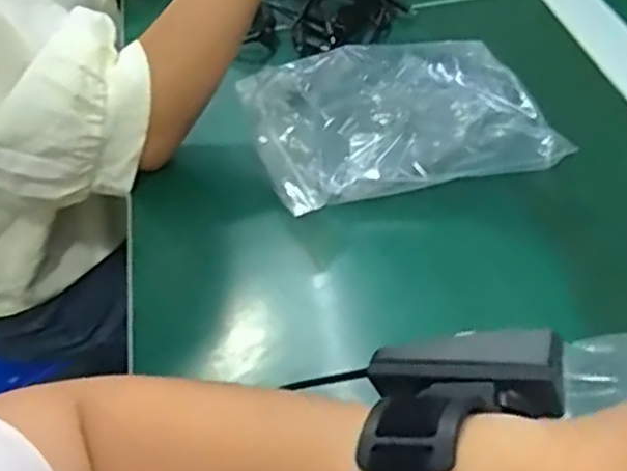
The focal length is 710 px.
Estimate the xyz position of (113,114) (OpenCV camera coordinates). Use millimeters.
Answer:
(-135, -81, 477)

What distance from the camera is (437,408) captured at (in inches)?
8.88

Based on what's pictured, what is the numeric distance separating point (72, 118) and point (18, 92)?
1.38 inches

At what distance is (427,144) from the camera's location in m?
0.521

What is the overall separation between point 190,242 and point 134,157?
0.405 ft

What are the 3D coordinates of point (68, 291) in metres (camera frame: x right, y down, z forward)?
(-0.240, 0.054, 0.693)

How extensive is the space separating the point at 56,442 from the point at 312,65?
1.304 feet

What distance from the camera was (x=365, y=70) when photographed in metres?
0.592

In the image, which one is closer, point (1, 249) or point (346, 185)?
point (346, 185)

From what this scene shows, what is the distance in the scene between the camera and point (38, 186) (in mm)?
493

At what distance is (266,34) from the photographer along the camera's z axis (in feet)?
2.130

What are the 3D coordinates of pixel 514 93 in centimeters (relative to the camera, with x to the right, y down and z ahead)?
(16.3, -11.5, 57.5)

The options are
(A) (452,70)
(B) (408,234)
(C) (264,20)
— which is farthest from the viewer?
(C) (264,20)

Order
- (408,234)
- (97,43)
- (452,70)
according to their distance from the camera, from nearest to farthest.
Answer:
(97,43) → (408,234) → (452,70)

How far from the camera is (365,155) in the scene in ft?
1.639

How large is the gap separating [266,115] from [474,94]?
165 mm

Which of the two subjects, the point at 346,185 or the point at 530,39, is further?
the point at 530,39

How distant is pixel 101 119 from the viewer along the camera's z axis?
47.0cm

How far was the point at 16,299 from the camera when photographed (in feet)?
2.146

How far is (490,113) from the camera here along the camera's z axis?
1.821 ft

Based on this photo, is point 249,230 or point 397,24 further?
point 397,24

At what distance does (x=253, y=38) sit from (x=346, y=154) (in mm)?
189

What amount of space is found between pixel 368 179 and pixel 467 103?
120 millimetres
